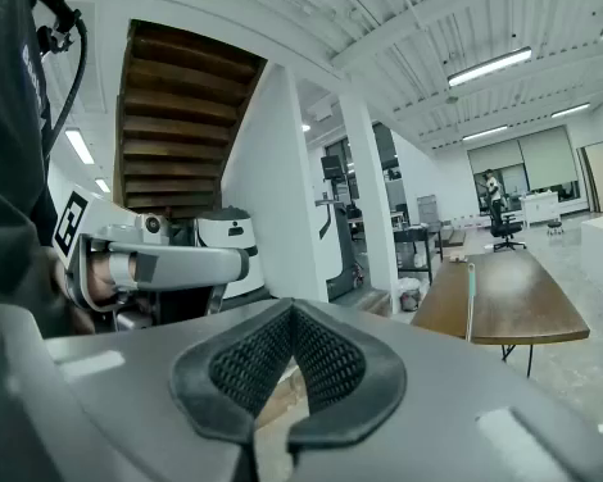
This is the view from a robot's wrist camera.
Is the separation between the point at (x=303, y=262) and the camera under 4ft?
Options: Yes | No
No
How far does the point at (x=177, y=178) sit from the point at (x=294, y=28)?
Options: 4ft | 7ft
7ft
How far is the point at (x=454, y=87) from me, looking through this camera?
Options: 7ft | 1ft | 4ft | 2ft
7ft
